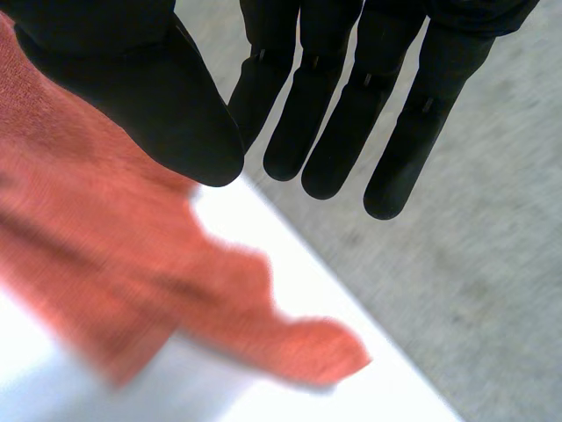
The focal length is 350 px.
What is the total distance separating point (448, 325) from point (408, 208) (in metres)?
0.20

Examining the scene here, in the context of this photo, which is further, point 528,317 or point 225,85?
point 225,85

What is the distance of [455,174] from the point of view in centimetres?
54.0

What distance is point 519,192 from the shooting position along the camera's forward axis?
50.5cm

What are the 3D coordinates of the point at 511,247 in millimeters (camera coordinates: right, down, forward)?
(347, 58, 510)

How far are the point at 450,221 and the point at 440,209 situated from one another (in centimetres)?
2.4

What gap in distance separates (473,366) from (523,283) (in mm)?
149

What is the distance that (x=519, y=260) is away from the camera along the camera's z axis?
1.660 ft

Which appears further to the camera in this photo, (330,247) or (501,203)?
(330,247)

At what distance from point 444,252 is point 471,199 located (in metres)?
0.09

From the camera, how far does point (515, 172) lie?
507mm

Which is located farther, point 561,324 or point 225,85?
point 225,85

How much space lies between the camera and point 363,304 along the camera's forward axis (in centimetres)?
60.2

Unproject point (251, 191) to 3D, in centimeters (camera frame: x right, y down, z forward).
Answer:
(-5.0, -3.2, 65.6)

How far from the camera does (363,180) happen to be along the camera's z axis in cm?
60.1

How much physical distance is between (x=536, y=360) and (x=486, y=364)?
0.210 ft

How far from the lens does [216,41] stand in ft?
2.38

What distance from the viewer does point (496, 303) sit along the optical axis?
519 millimetres

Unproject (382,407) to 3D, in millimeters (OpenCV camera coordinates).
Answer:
(123, 234, 403)

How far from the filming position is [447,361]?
21.56 inches

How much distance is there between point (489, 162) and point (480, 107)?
0.09m
